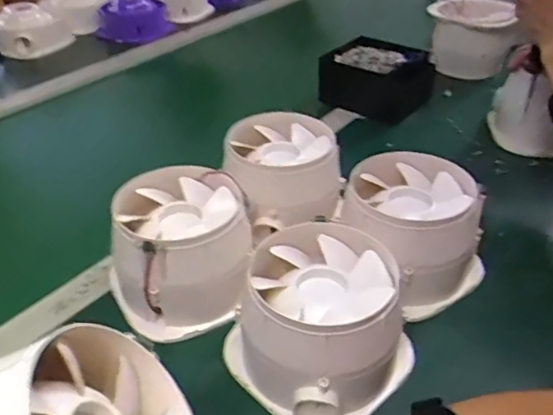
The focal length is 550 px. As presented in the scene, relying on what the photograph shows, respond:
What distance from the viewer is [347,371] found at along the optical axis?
393 millimetres

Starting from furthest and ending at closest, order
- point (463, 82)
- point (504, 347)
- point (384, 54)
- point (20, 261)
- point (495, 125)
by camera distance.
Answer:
point (20, 261)
point (463, 82)
point (384, 54)
point (495, 125)
point (504, 347)

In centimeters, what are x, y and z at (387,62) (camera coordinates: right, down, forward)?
(16.0, -21.0, 80.4)

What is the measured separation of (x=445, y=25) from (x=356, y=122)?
24.5 centimetres

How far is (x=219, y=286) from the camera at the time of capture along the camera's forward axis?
0.48 metres

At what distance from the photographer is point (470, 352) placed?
62.2 cm

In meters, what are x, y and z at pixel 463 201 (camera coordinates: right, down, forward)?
(0.173, -0.005, 0.514)

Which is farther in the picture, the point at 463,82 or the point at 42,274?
the point at 42,274

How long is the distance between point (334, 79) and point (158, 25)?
0.47m

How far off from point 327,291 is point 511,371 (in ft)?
1.02

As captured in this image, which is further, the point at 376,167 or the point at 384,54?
the point at 384,54

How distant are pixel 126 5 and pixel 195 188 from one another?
0.67 m

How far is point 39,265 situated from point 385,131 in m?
0.76

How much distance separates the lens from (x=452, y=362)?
0.63m

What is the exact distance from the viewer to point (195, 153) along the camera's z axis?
135.8 centimetres

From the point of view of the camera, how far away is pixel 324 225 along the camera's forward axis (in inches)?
18.31

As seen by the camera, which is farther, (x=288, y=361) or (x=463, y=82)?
(x=463, y=82)

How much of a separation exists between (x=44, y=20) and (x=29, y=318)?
711 millimetres

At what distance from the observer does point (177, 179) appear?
1.776 ft

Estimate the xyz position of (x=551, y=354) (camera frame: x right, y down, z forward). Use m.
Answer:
(0.299, 0.160, 0.600)

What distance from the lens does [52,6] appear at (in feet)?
3.69

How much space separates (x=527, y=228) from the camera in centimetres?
61.5

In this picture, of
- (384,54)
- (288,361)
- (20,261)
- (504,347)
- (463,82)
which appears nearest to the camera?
(288,361)
